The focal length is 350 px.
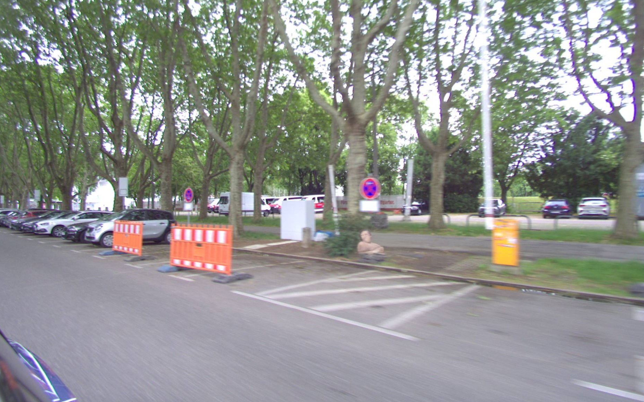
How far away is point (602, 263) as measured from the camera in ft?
28.3

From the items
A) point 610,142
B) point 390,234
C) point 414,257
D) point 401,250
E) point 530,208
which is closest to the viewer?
point 414,257

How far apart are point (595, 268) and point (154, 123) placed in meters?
46.9

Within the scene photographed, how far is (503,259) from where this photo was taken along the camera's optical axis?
393 inches

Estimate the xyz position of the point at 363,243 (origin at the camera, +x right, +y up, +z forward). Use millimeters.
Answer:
(1261, -1244, 10585)

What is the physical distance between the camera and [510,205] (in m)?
34.9

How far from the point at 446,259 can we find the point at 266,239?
8431 millimetres

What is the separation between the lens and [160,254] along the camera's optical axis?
11523 millimetres

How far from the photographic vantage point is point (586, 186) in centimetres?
2963

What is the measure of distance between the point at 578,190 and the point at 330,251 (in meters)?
28.0

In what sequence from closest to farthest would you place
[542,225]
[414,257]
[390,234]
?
[414,257] < [390,234] < [542,225]

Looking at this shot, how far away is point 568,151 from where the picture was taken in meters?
28.2

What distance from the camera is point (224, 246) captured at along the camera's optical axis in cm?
721

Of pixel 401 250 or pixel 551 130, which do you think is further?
pixel 551 130

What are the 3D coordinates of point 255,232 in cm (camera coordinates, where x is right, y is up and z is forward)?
(-388, -178, 2009)

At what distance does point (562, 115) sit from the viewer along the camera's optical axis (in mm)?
31005

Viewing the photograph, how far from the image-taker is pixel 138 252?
399 inches

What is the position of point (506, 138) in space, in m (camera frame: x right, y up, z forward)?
(17.49, 5.80, 33.23)

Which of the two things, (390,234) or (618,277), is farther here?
(390,234)

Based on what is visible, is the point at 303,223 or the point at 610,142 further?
the point at 610,142

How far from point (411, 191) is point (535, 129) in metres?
29.8

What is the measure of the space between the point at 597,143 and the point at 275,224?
89.6ft

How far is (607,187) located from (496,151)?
9.35m
